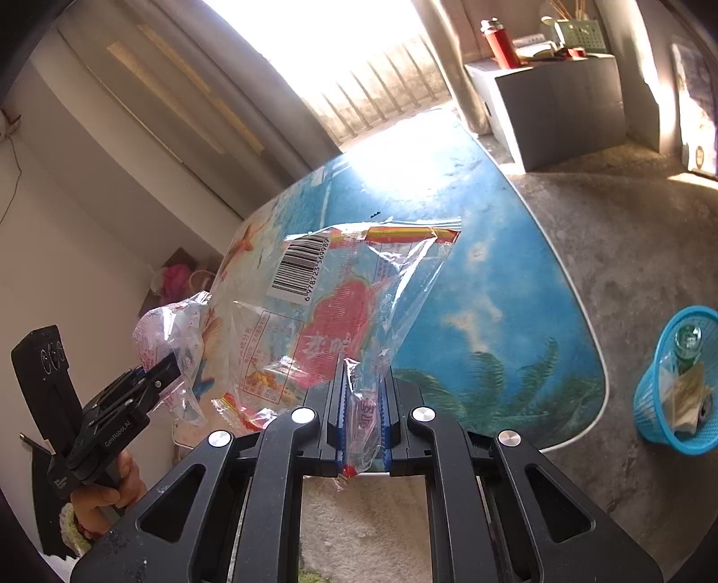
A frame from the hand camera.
camera depth of the spot at [518, 337] (millimeters): 172
distance from camera to the spot at [470, 197] (millimeters): 268
the spot at [220, 227] camera range (millimeters): 1272
the spot at [443, 419] distance from viewpoint (millimeters): 72
camera distance the spot at [514, 276] minus the spot at [576, 325] (millimeters): 47
range the spot at [518, 337] to the spot at [470, 197] (millimeters): 166
the spot at [576, 323] z-depth (millimeters): 150
